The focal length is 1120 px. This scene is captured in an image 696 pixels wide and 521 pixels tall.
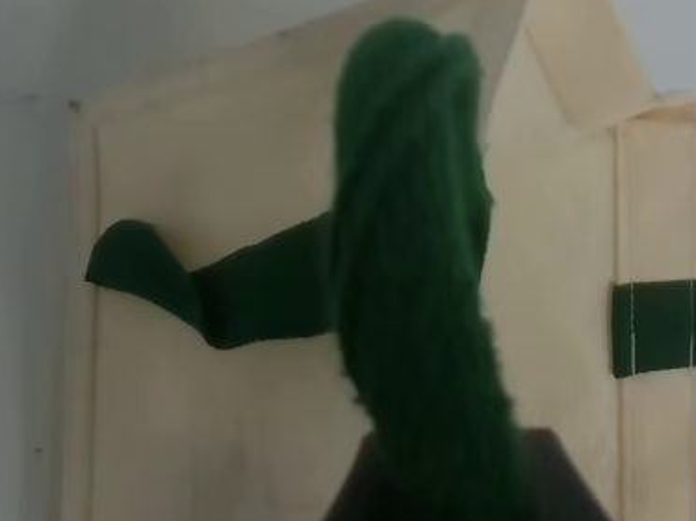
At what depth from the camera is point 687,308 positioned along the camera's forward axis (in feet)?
1.603

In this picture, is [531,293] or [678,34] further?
[678,34]

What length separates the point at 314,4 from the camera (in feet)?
1.671

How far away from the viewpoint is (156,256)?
45.0 cm

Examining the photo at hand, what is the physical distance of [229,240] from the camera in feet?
1.508

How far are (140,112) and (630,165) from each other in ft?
0.706

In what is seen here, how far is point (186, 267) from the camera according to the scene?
45.7cm

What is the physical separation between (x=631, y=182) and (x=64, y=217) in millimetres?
246

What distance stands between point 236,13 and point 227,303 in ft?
0.475

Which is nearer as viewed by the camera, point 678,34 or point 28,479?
point 28,479

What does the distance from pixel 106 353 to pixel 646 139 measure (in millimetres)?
252

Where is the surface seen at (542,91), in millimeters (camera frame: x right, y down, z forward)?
(84, -73, 481)

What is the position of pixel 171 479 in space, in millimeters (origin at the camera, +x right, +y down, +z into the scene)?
(-69, 86, 454)

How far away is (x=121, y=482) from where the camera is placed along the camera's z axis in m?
0.458

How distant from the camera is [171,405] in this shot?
0.457 meters

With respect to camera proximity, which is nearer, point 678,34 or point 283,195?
point 283,195

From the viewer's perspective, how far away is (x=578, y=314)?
0.474m

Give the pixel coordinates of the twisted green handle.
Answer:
[409, 253]
